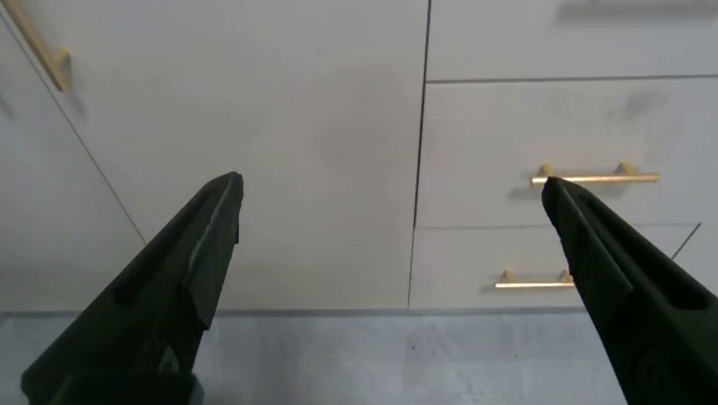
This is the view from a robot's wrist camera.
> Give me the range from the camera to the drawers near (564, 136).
0.439 metres.
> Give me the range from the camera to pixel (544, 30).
0.356 metres.
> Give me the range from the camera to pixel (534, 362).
0.717 metres.
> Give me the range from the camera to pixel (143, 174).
0.500 metres.
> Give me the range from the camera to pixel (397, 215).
0.536 metres.
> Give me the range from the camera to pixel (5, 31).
0.372 metres.
